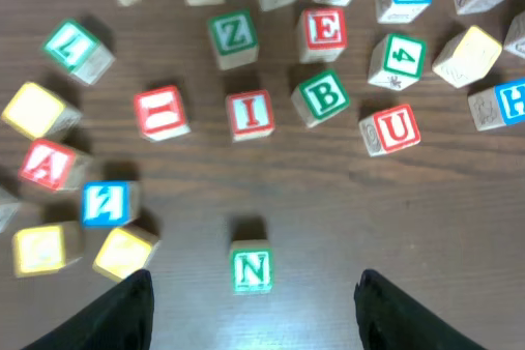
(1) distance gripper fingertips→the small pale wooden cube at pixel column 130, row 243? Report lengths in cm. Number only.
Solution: 16.3
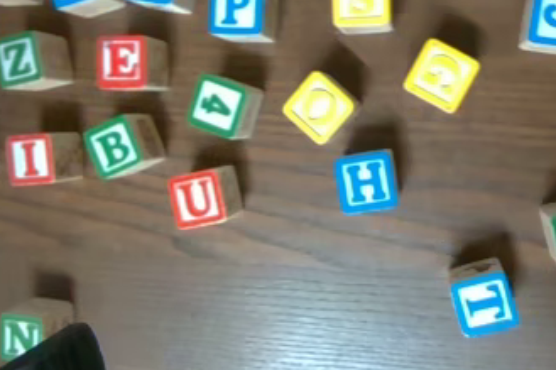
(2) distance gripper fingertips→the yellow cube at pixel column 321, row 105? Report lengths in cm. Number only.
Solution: 21.2
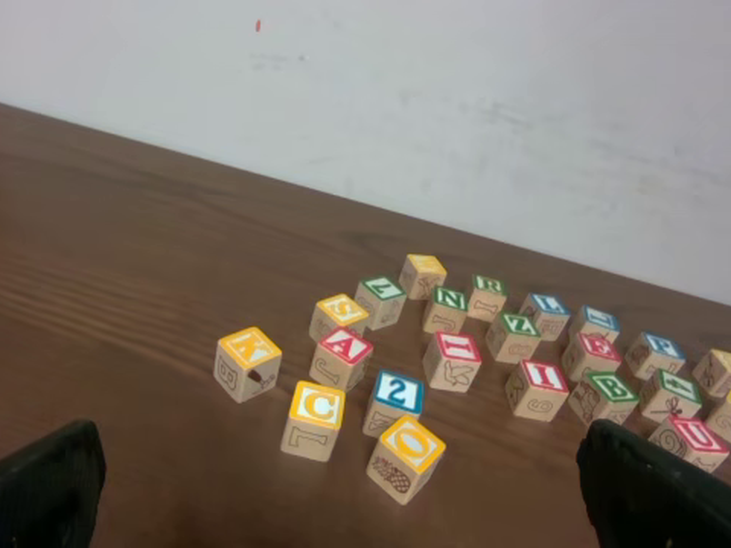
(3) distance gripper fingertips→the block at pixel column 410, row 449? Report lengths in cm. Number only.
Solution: 19.1
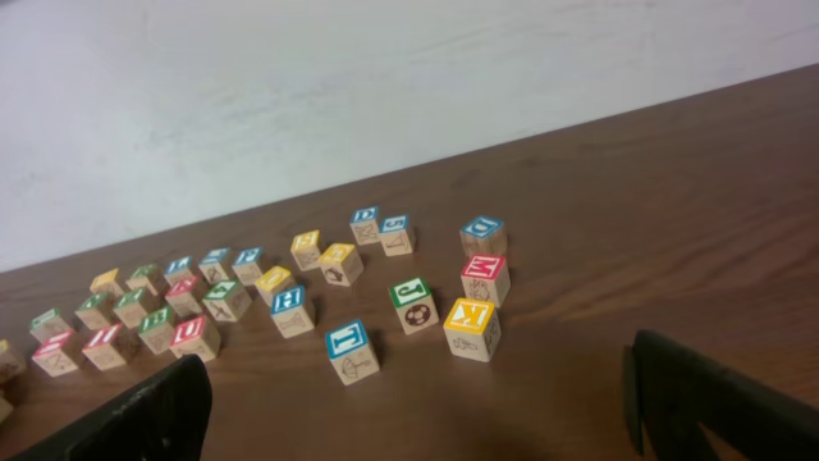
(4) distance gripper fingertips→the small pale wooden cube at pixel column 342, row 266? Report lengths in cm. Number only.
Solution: 31.6
